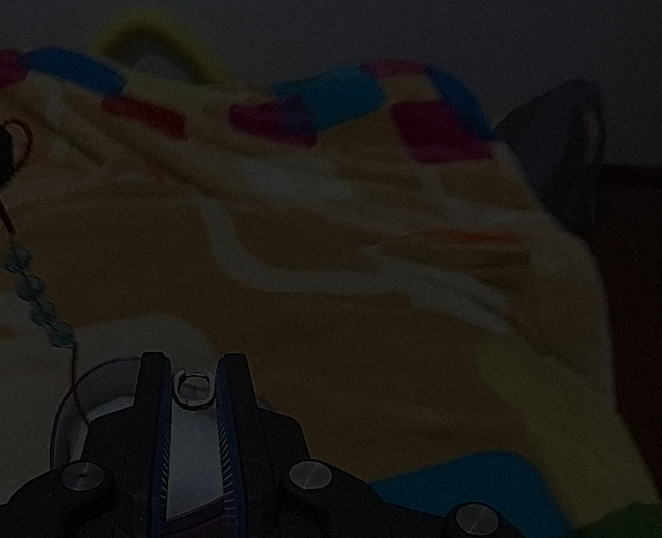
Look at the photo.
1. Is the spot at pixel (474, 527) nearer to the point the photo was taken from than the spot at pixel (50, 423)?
Yes
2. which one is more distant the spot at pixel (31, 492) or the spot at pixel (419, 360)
The spot at pixel (419, 360)
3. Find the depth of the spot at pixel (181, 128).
Around 63.1 cm
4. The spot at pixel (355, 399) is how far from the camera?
Around 26.1 cm
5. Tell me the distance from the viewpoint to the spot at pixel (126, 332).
Around 28.2 cm
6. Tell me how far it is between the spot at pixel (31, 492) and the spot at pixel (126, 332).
Around 22.6 cm
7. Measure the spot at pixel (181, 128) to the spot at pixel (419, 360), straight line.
Around 46.9 cm
